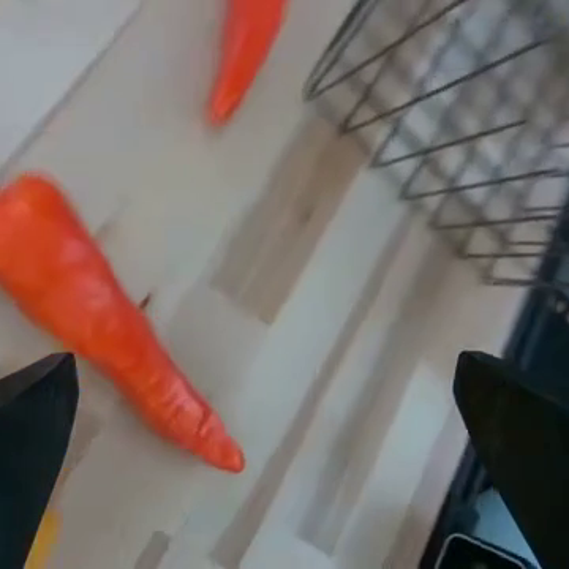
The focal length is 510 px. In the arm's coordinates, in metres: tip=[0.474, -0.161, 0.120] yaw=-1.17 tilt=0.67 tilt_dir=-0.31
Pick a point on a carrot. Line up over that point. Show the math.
Carrot: at (97, 323)
Where the gripper would land: (140, 372)
Gap right in the picture ≈ -0.017 m
Gap up in the picture ≈ 0.017 m
Picture right, in the arm's axes = (cos(yaw), sin(yaw)) = (cos(-1.17), sin(-1.17)) = (0.390, -0.921)
Picture up, in the arm's axes = (-sin(yaw), cos(yaw)) = (0.921, 0.390)
Move = gap right · picture right + gap up · picture up = -0.017 · (0.390, -0.921) + 0.017 · (0.921, 0.390) = (0.009, 0.022) m
New position = tip + move = (0.474, -0.161) + (0.009, 0.022) = (0.483, -0.139) m
Distance to move = √(0.009² + 0.022²) = 0.024 m
Lined up to begin with (within 0.02 m)? 0.024 ≥ 0.02, so no
